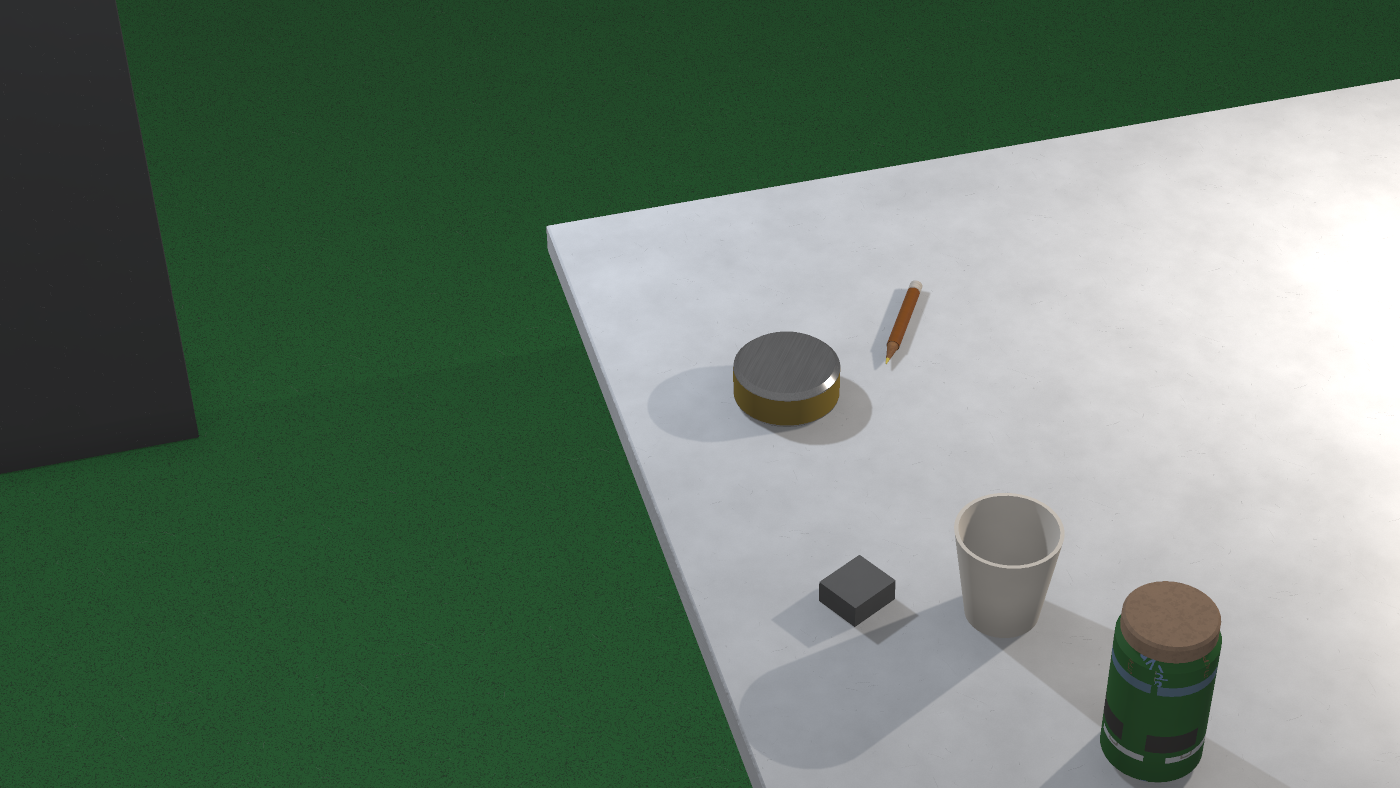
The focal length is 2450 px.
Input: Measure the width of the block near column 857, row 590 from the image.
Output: Approx. 0.05 m
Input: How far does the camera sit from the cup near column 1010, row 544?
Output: Approx. 1.78 m
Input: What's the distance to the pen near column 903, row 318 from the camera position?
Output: Approx. 2.02 m
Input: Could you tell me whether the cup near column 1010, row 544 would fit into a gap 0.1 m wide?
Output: Yes
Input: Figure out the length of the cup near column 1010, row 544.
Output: Approx. 0.10 m
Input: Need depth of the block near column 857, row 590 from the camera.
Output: Approx. 1.77 m
